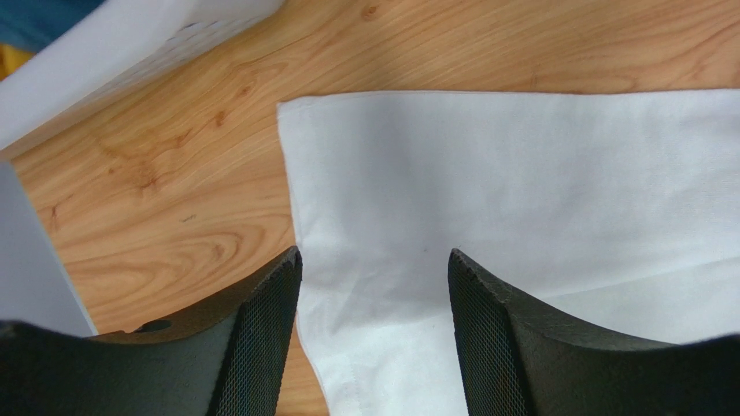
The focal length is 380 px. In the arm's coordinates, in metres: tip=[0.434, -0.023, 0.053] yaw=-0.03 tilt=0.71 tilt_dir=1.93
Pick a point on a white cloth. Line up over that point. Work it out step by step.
White cloth: pixel (521, 173)
Going straight down, the gripper lands at: (399, 232)
Offset right in the picture ≈ 0.054 m
Offset up in the picture ≈ 0.032 m
Picture right, in the arm's axes = (cos(yaw), sin(yaw)) = (cos(-0.03), sin(-0.03)) = (1.000, -0.030)
Picture up, in the arm's axes = (-sin(yaw), cos(yaw)) = (0.030, 1.000)
Move = offset right * picture right + offset up * picture up = 0.054 * (1.000, -0.030) + 0.032 * (0.030, 1.000) = (0.055, 0.030) m
Target = tip + move = (0.434, -0.023) + (0.055, 0.030) = (0.489, 0.007) m
Length of the move = sqrt(0.055^2 + 0.030^2) = 0.063 m
Lined up before the move (within 0.02 m)? 0.063 >= 0.02, so no
